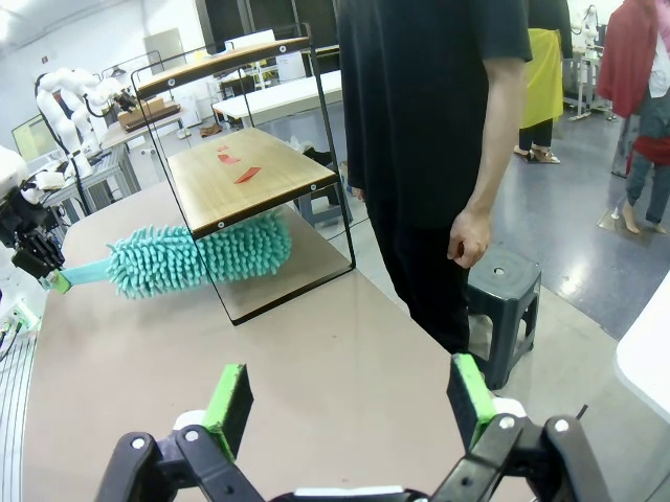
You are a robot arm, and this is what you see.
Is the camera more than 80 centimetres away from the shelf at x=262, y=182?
no
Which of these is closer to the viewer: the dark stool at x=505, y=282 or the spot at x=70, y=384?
spot at x=70, y=384
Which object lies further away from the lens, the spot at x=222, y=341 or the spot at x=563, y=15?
spot at x=563, y=15
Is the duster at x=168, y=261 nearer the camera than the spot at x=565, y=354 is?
yes
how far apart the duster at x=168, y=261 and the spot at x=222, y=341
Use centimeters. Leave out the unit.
14.1
